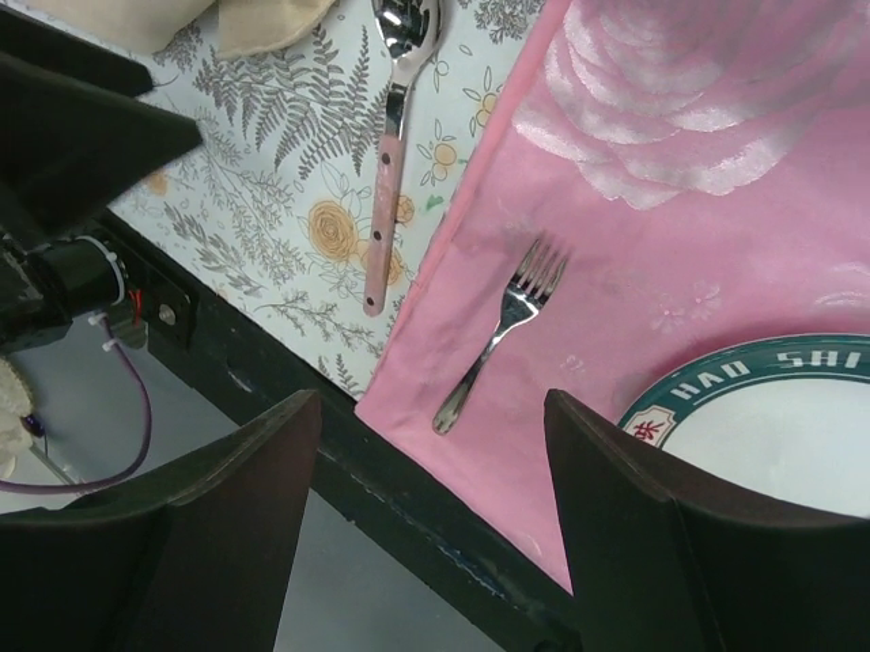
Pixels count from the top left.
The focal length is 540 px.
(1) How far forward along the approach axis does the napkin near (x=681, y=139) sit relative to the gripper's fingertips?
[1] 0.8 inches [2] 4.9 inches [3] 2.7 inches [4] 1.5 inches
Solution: 2
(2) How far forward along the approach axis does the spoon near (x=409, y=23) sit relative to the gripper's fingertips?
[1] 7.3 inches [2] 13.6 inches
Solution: 1
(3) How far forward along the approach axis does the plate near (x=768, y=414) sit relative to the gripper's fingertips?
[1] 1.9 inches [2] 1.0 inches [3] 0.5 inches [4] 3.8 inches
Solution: 1
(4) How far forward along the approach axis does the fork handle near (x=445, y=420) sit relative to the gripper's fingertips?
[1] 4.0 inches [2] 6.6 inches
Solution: 1
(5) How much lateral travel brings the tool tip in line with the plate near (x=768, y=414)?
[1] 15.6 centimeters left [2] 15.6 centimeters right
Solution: 2
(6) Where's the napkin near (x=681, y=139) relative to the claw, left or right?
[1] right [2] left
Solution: 1
